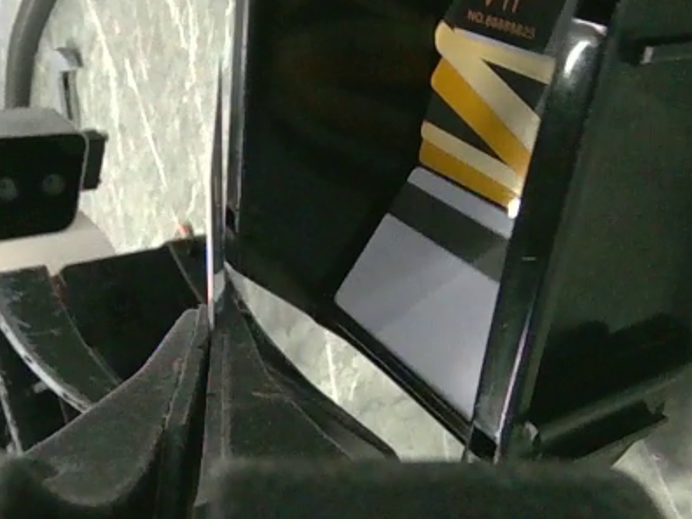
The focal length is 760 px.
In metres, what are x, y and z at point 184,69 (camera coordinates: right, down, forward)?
(-0.095, -0.111, 0.430)

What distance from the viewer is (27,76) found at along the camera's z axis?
0.731 meters

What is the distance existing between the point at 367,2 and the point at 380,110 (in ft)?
0.117

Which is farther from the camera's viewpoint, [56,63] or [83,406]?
[56,63]

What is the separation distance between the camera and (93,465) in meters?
0.072

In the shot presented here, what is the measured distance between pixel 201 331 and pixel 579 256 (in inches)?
2.77

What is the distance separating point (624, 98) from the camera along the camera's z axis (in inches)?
5.07

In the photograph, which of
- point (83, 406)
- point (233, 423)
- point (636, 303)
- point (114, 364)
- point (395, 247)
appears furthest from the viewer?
point (395, 247)

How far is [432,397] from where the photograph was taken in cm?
23.4

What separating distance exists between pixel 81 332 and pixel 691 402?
172mm

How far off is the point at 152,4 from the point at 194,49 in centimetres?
6.5

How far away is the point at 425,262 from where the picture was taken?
25.0 centimetres

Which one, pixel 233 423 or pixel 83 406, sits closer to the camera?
pixel 233 423

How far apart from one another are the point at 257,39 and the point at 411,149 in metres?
0.075

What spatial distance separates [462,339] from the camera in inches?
9.16

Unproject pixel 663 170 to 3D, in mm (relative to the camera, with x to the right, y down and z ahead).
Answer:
(60, -17, 153)

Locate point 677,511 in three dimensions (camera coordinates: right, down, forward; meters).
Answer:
(0.089, 0.069, 0.224)

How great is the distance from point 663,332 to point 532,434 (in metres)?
0.056

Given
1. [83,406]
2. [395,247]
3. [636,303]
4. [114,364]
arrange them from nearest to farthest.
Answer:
[636,303] → [83,406] → [114,364] → [395,247]

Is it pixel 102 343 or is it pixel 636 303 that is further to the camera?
pixel 102 343

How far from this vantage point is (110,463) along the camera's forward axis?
0.073 meters

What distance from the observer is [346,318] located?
0.264 meters

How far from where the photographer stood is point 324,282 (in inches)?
10.47
